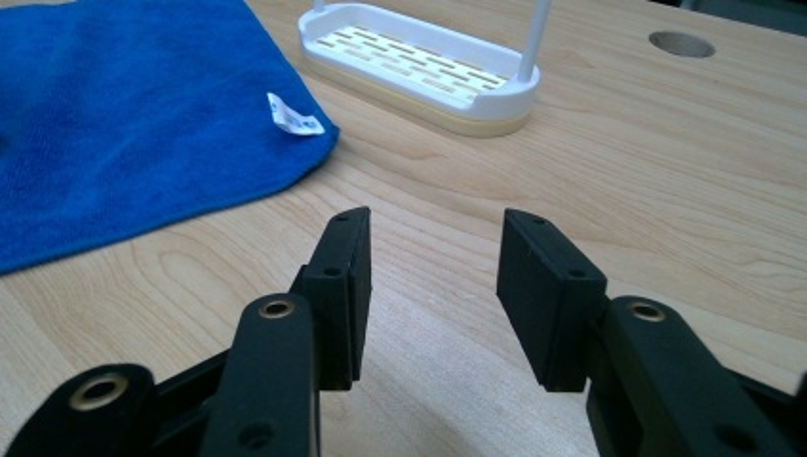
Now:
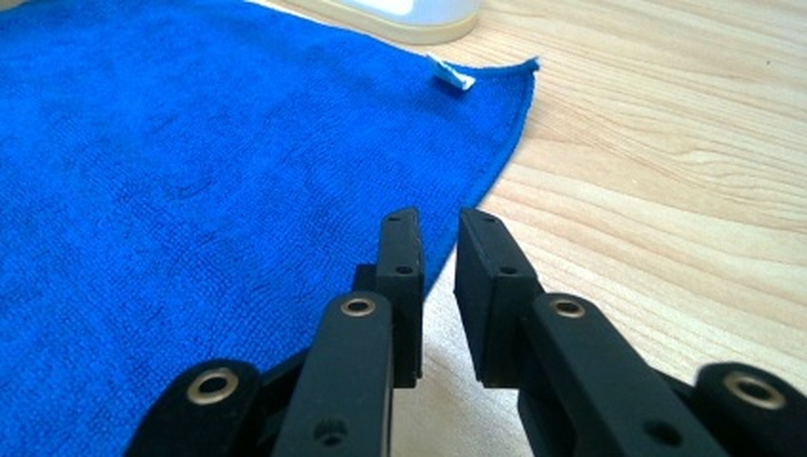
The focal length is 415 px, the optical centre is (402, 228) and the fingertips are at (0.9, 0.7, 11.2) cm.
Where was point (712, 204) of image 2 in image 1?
[786, 322]
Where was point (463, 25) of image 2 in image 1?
[518, 121]
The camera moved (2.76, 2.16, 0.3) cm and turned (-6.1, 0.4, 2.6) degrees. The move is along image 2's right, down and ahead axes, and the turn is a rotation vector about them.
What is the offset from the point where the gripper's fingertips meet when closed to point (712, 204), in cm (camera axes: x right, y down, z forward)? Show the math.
Match in image 1: (786, 322)
Lens distortion: small
With the camera's turn undone = (786, 322) rotated by (6.1, -0.4, -2.6) degrees = (777, 259)
Disparity in x = 777 - 712 = 65 px
Pixels from centre = 777 - 402 = 375 px
Depth = (focal length × move right - pixels from centre × move ahead) / disparity = (415 × 2.76 - 375 × 0.3) / 65 = (1145.4 - 112.5) / 65 = 1032.9 / 65 = 15.9 cm
Right of the camera = (x - centre x) × depth / focal length = (712 - 402) × 15.9 / 415 = 11.9 cm
Down from the camera = (y - centre y) × depth / focal length = (204 - 228) × 15.9 / 415 = -0.9 cm
From the fingertips = (right, down, depth) - fingertips = (11.9, -0.9, 15.9) - (0.9, 0.7, 11.2) = (11.0, -1.6, 4.7) cm
Is that point where the fingertips would close? no
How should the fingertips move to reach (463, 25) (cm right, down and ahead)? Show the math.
Match in image 1: (518, 121)
Lens distortion: small
With the camera's turn undone = (518, 121) rotated by (6.1, -0.4, -2.6) degrees = (513, 67)
Disparity in x = 513 - 463 = 50 px
Pixels from centre = 513 - 402 = 111 px
Depth = (focal length × move right - pixels from centre × move ahead) / disparity = (415 × 2.76 - 111 × 0.3) / 50 = (1145.4 - 33.3) / 50 = 1112.1 / 50 = 22.2 cm
Right of the camera = (x - centre x) × depth / focal length = (463 - 402) × 22.2 / 415 = 3.3 cm
Down from the camera = (y - centre y) × depth / focal length = (25 - 228) × 22.2 / 415 = -10.9 cm
From the fingertips = (right, down, depth) - fingertips = (3.3, -10.9, 22.2) - (0.9, 0.7, 11.2) = (2.4, -11.6, 11.0) cm
Is that point where the fingertips would close? no
